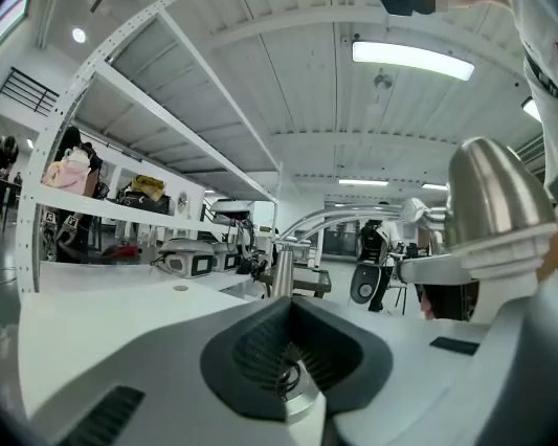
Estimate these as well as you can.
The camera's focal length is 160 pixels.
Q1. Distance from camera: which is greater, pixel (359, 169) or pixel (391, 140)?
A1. Pixel (359, 169)

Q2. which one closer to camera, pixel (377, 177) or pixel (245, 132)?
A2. Pixel (245, 132)

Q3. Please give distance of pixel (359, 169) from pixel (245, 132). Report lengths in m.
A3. 3.25 meters

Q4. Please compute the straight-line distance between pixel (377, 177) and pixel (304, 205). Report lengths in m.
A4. 2.32 meters

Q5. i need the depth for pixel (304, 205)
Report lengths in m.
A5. 4.96 meters

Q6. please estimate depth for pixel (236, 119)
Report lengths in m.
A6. 1.04 meters

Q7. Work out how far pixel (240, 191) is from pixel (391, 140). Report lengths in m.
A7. 2.54 meters

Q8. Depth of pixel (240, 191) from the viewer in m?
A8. 1.57 meters

